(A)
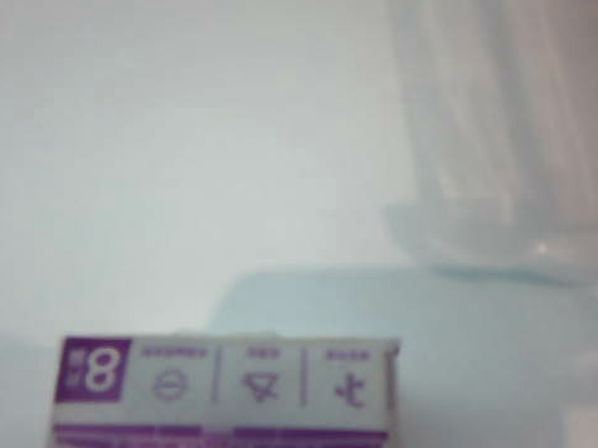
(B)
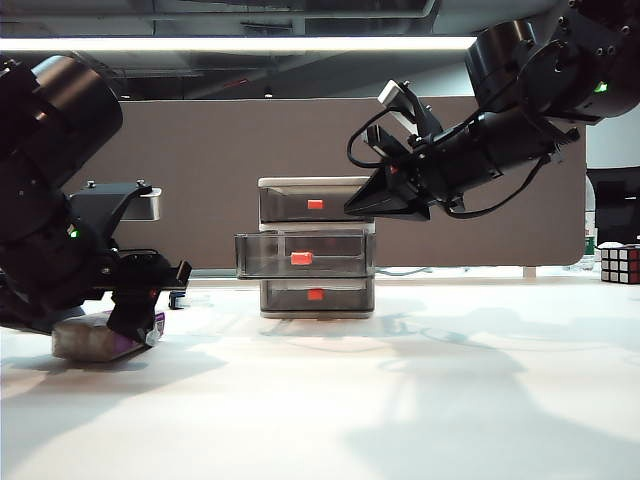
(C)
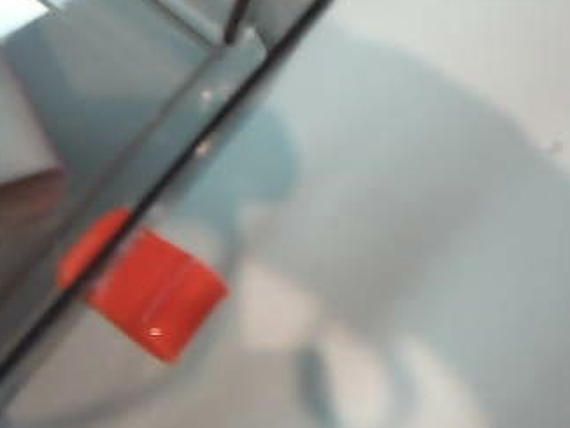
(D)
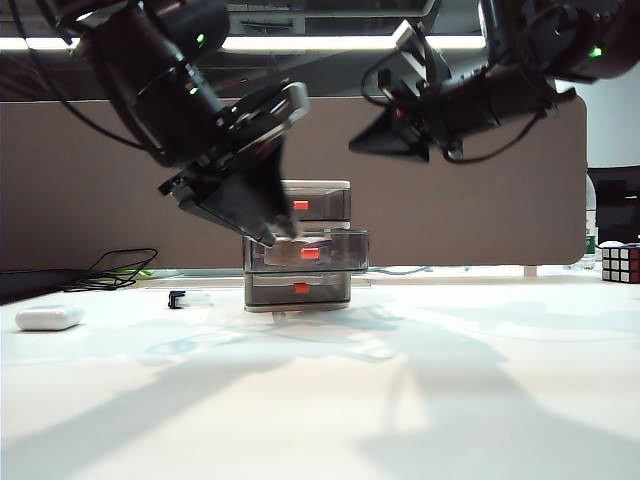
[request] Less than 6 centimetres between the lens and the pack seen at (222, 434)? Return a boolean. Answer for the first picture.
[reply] false
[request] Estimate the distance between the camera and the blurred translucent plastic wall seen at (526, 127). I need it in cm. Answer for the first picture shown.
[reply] ~13.8 centimetres
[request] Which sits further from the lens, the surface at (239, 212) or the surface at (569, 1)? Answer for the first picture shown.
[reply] the surface at (569, 1)
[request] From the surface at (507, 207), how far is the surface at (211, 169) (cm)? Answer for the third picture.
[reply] ~8.9 centimetres
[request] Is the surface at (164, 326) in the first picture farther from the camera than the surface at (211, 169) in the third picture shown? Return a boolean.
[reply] false
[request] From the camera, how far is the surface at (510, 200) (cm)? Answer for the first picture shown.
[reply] ~13.1 centimetres
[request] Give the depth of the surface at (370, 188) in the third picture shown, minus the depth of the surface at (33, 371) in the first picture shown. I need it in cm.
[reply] 11.5 centimetres
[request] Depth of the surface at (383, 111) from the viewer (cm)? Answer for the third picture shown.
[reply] ~23.9 centimetres
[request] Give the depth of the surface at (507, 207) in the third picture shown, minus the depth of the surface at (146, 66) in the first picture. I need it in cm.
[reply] 9.5 centimetres
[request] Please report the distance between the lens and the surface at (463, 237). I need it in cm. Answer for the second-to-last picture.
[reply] ~23.2 centimetres
